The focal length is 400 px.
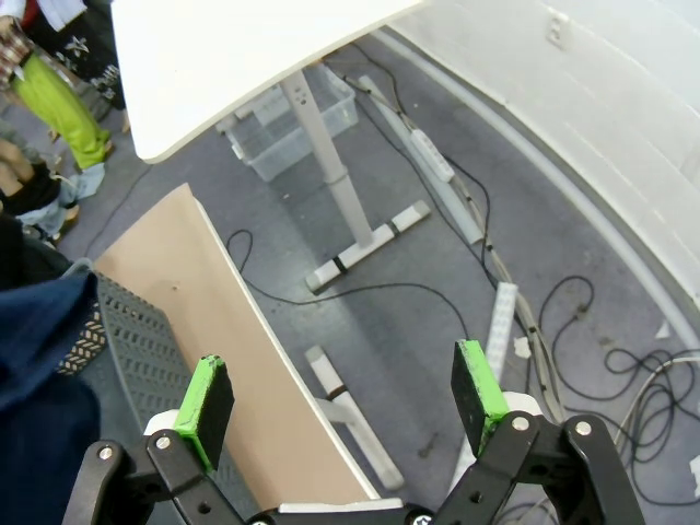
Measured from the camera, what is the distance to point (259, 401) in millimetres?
367

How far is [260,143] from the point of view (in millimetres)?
1730

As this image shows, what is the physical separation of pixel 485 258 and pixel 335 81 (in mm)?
958

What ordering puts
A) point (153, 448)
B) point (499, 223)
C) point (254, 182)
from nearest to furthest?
point (153, 448), point (499, 223), point (254, 182)

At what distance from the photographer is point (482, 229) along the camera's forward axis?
132.2 cm

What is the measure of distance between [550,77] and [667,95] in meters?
0.446

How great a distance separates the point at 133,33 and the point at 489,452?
1152 mm

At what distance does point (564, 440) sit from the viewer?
0.271 ft

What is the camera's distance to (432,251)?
134.7 centimetres

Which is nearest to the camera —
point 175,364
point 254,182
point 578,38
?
point 175,364

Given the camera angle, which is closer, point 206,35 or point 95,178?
point 206,35

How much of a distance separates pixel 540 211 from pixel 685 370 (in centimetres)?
77.0

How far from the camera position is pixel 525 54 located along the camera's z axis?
1073 mm

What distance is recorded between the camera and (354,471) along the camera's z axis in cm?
32.2

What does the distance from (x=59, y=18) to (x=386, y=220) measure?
6.159ft

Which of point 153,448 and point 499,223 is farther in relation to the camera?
point 499,223

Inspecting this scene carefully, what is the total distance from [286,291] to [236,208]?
468 mm

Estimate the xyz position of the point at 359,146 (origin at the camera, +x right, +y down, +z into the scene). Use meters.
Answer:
(0.037, -0.525, 1.593)

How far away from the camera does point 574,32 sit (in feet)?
2.667

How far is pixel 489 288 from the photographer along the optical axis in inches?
49.12

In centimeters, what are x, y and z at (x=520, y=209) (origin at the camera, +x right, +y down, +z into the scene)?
(60.2, -22.6, 131.7)

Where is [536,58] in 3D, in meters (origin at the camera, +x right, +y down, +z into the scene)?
(0.591, -0.682, 1.041)

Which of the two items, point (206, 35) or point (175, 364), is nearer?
point (175, 364)
